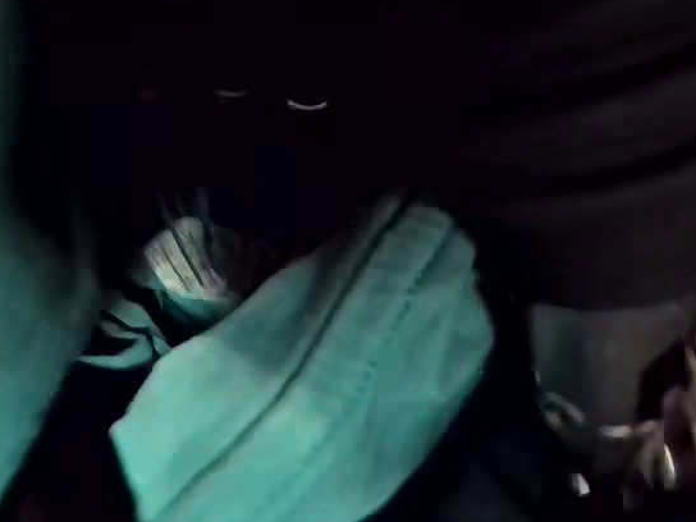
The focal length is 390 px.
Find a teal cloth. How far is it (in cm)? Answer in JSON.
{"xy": [283, 424], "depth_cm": 7.0}
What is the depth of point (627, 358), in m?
0.064
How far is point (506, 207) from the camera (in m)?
0.062
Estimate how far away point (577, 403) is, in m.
0.071
